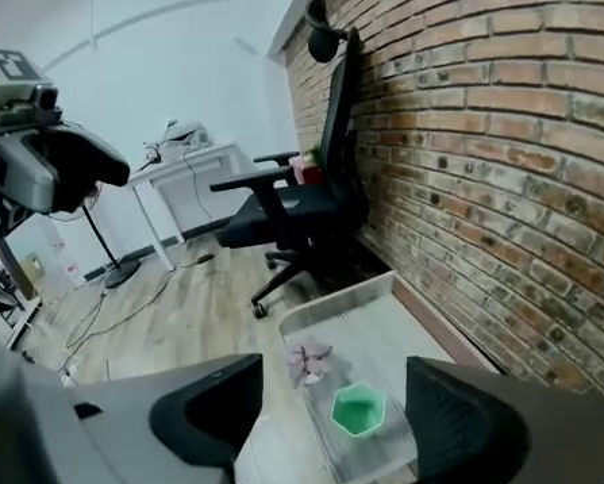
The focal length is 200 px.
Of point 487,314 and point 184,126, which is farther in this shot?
point 184,126

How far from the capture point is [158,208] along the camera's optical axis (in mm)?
1850

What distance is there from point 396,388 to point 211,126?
2097 mm

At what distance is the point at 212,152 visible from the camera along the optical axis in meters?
1.301

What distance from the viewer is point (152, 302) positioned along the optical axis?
1279 mm

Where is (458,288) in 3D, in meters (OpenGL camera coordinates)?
(0.510, -0.149, -0.543)

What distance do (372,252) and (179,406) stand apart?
3.611 feet

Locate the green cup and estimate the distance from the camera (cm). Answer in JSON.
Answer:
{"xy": [360, 411], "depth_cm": 25.3}

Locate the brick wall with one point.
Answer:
(554, 156)

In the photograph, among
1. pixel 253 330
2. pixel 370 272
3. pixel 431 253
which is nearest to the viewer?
pixel 431 253

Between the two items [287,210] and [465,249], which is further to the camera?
[287,210]

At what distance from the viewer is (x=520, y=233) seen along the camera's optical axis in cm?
31.4

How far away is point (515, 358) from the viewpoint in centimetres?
34.9

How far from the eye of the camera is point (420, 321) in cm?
37.3

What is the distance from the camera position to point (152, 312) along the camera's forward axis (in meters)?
1.179

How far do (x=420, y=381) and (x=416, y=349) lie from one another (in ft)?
1.156

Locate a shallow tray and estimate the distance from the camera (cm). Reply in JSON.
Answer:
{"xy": [335, 299], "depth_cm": 43.5}

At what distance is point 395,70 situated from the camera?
1.731ft

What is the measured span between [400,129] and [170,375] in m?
0.792

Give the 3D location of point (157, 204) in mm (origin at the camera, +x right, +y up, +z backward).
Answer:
(-1405, 370, -1830)
